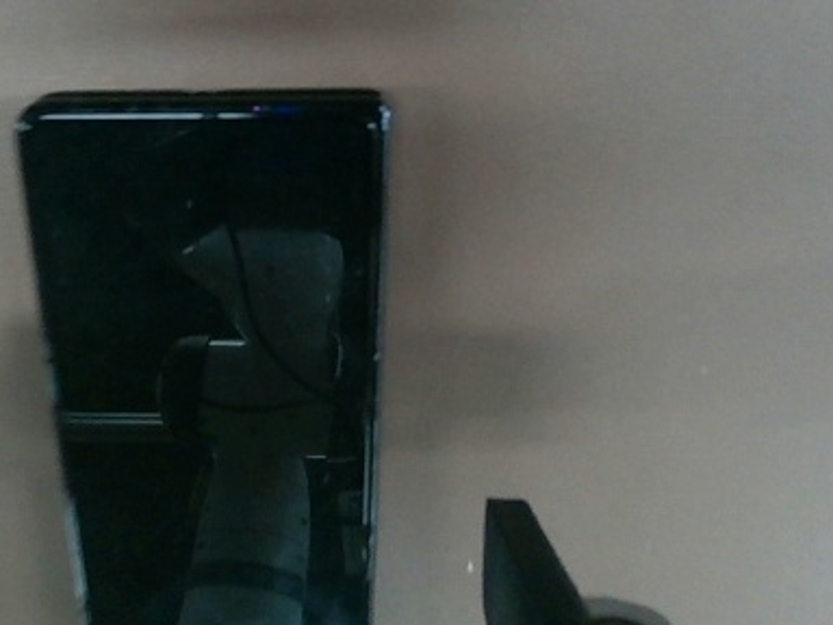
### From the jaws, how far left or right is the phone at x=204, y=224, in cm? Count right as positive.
-0.7

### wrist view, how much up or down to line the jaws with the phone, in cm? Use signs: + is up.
5.7

